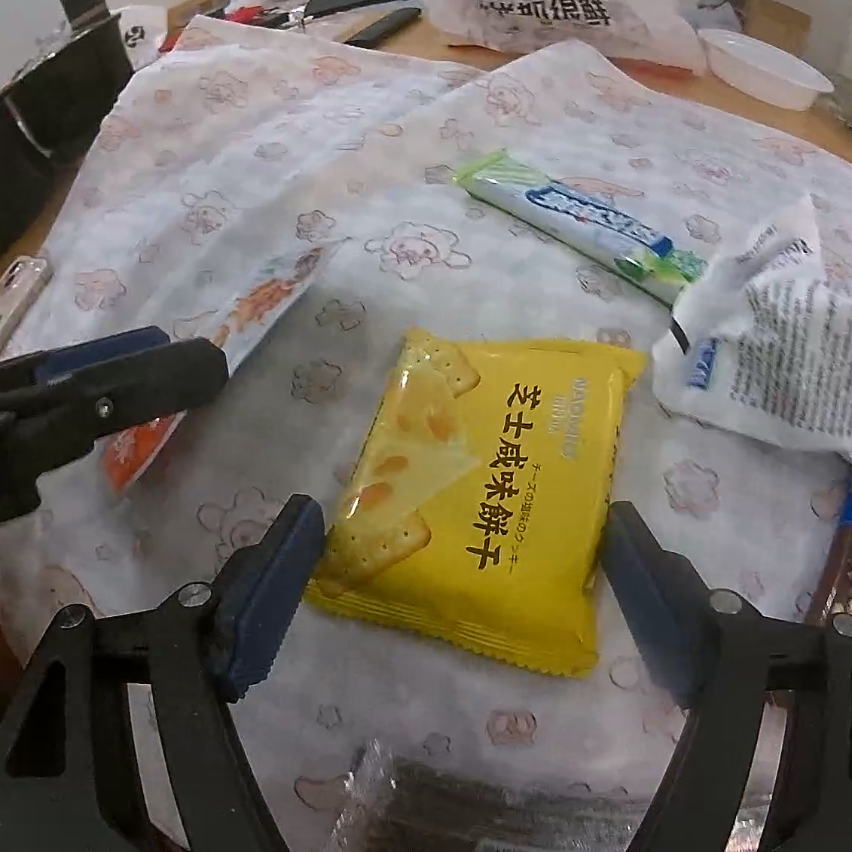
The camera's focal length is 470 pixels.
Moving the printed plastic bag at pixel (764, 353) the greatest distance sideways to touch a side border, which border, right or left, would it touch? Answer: Left
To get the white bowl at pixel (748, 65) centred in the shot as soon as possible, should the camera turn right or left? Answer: Right
